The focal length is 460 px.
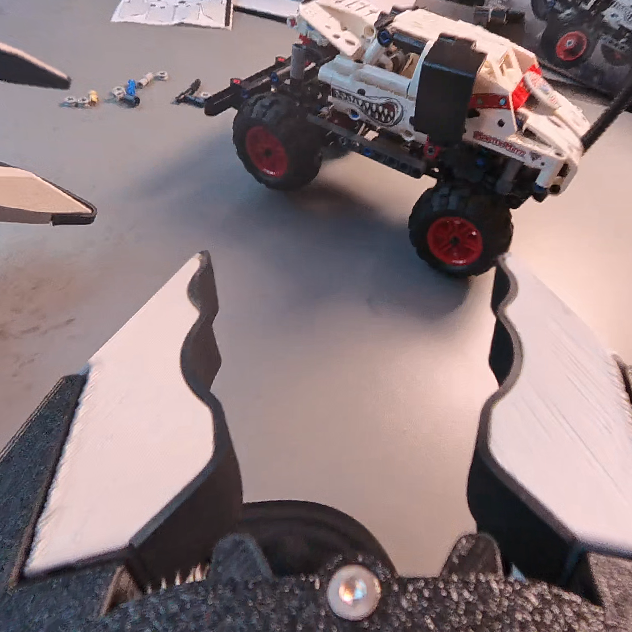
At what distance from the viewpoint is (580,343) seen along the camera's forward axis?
0.091 meters

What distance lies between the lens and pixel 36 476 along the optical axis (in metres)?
0.074

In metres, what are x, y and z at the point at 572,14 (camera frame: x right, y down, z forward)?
(0.239, -0.280, 0.390)

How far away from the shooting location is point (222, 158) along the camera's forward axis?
0.316 metres

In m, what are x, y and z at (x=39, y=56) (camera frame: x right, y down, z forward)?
(-0.215, -0.207, 0.378)

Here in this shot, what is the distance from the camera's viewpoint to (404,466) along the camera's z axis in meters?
0.196

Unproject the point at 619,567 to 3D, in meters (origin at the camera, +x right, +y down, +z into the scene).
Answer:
(0.039, 0.032, 0.056)

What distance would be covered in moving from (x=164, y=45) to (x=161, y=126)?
0.420ft

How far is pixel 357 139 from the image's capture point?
9.50 inches

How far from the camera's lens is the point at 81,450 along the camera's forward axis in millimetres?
77

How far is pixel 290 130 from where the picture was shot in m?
0.250

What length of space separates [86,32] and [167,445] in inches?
18.08

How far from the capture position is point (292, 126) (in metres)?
0.249

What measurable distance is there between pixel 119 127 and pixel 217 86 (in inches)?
3.52

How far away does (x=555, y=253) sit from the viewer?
277mm
